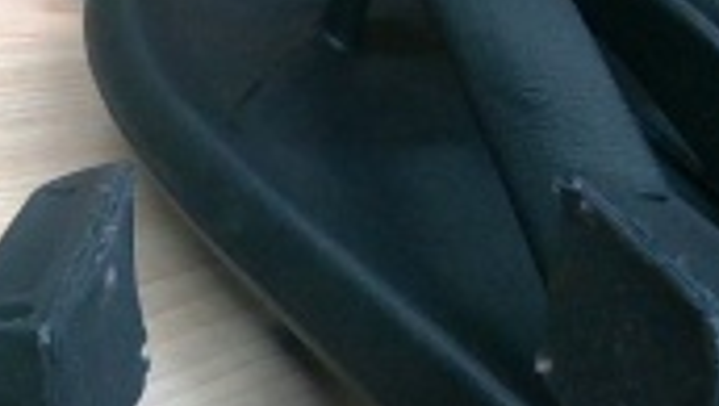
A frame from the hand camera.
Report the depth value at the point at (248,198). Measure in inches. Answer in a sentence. The point at (248,198) sits 6.9 inches from the camera.
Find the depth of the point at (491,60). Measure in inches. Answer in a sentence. The distance between the camera and the point at (491,60) comes out to 6.5 inches.
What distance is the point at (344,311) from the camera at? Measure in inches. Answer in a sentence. The z-distance from the camera to the point at (344,311) is 6.5 inches.
